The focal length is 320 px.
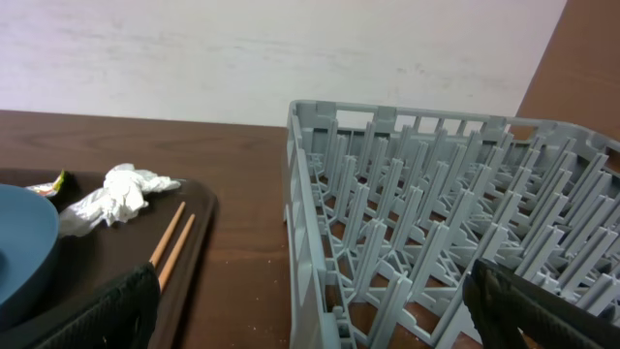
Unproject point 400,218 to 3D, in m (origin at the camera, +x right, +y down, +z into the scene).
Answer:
(0.095, 0.046, 0.319)

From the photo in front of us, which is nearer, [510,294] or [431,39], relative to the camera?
[510,294]

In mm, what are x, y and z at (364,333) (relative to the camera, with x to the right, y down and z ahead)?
(48, 134, 262)

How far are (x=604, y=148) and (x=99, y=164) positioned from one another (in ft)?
2.409

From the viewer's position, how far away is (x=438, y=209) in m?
0.412

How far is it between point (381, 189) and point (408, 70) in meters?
0.274

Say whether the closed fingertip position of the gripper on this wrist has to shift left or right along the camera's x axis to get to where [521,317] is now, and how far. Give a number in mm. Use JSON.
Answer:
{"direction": "right", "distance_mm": 50}

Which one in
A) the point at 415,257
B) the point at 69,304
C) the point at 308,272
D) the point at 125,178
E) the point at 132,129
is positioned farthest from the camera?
the point at 132,129

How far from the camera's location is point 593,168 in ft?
1.470

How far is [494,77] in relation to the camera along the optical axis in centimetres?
61.4

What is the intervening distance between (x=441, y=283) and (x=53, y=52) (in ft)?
2.131

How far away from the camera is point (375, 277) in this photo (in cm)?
30.1

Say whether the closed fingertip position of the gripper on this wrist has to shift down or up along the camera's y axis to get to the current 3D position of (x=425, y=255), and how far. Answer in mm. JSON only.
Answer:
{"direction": "down", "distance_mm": 32}

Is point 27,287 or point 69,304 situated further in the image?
point 27,287

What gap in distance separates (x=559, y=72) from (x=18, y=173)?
852 millimetres

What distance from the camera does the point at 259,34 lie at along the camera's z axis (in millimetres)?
526

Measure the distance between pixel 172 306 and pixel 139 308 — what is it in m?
0.202

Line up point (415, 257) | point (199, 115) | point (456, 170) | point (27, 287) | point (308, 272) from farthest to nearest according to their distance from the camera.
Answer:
point (199, 115)
point (456, 170)
point (415, 257)
point (27, 287)
point (308, 272)

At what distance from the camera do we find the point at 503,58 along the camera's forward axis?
59.6cm

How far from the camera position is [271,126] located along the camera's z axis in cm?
61.1

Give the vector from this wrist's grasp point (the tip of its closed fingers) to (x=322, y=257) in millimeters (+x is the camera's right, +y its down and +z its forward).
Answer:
(9, 17, 100)

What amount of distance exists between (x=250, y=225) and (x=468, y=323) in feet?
0.763

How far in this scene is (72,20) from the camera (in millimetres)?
485

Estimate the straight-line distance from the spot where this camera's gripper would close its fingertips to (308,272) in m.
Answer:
0.104

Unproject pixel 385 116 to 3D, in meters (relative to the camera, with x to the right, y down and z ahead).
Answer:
(0.117, -0.084, 0.473)

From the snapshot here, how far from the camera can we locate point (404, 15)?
53.8 centimetres

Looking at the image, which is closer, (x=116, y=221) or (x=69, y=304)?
(x=69, y=304)
